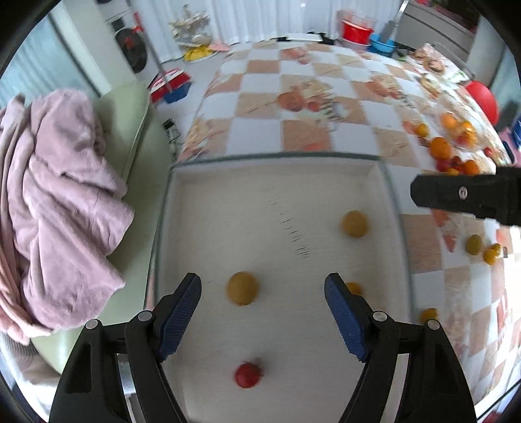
**Not the length, the width: how wide is the olive-yellow fruit at pixel x=243, y=287?**
Roughly 0.025 meters

**What's the camera depth reading for the red tomato at pixel x=248, y=373?**
Roughly 0.125 meters

**Between the red tomato at pixel x=248, y=373 and the white tray at pixel x=227, y=212, what's the distance?**
Roughly 0.146 meters

**Give the depth of the pale green seat at pixel x=138, y=150 relative to the camera.**
Roughly 0.538 meters

